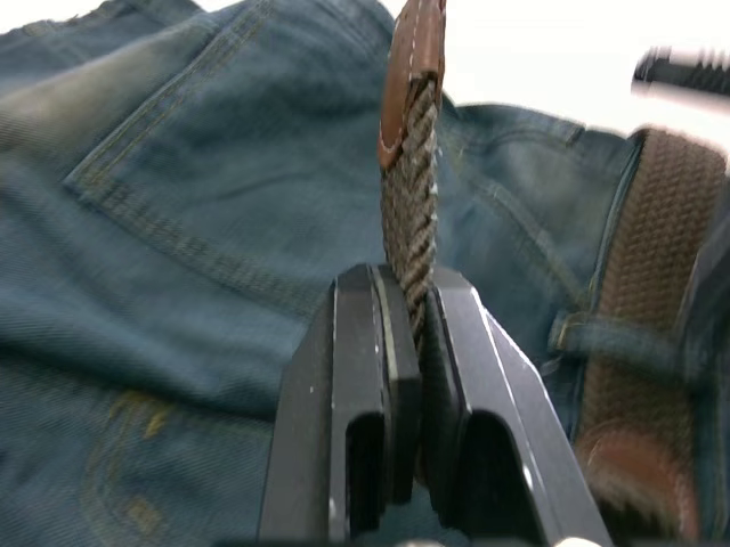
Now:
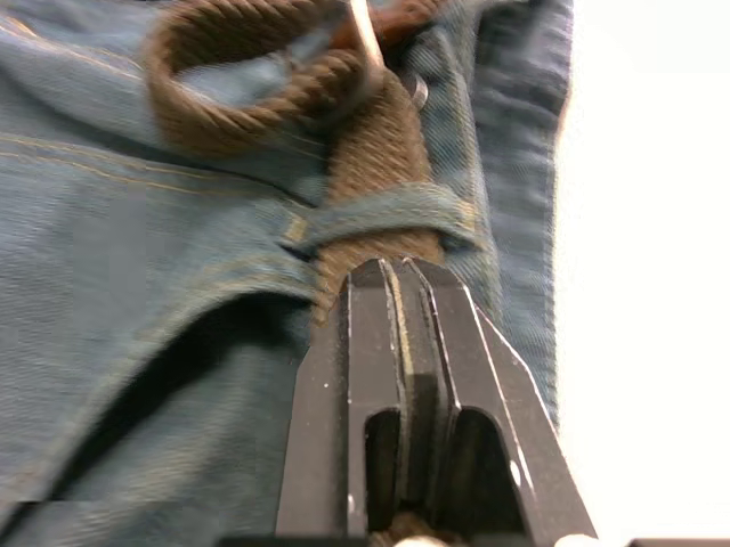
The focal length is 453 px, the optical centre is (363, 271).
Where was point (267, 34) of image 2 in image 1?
out of view
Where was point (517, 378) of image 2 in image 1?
on the gripper
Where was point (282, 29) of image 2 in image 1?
out of view
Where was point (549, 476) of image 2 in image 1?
on the gripper
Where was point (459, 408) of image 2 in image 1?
on the gripper
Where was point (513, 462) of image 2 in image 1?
on the gripper
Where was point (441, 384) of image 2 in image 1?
on the gripper
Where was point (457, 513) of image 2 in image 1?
on the gripper
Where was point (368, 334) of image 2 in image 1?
moved
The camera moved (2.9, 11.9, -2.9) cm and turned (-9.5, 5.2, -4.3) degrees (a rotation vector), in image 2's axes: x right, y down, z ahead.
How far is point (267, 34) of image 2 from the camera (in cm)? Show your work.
In image 1: out of view, so can't triangulate
Depth by eye: about 10.6 cm
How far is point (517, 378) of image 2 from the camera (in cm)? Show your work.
In image 1: it moves with the camera, so can't triangulate
Depth by eye: about 6.1 cm
